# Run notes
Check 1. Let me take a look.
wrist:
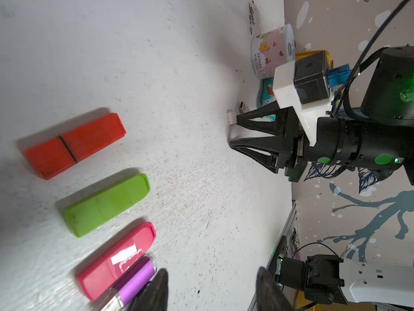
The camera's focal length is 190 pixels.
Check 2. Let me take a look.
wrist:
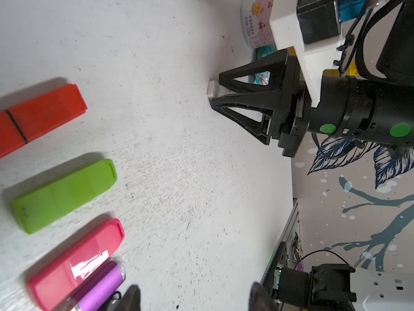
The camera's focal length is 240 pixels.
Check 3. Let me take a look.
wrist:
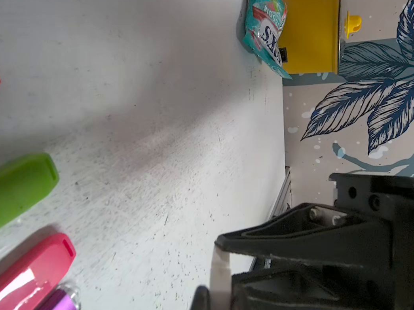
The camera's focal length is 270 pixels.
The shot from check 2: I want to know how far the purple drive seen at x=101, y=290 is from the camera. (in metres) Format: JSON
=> {"estimate_m": 0.148}
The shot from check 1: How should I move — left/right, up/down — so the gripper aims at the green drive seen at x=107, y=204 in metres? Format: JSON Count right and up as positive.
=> {"right_m": -0.069, "up_m": 0.011}
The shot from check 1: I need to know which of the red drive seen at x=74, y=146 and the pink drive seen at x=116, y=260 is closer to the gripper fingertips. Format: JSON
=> {"estimate": "pink drive"}
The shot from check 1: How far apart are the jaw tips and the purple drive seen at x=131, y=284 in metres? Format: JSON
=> {"estimate_m": 0.083}
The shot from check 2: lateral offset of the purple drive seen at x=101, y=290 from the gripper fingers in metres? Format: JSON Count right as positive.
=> {"right_m": -0.058}
